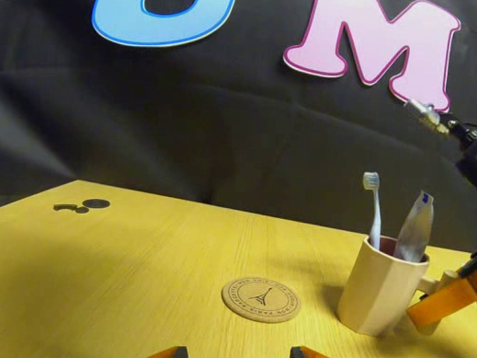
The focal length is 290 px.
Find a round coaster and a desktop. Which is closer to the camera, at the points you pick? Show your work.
Round coaster: pixel (261, 299), depth ≈ 31.2 cm
Desktop: pixel (44, 297), depth ≈ 23.5 cm
Comparison: 23.5 < 31.2
Answer: desktop
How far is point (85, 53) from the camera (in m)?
0.42
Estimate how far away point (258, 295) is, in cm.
31.9
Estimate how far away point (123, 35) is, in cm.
40.3
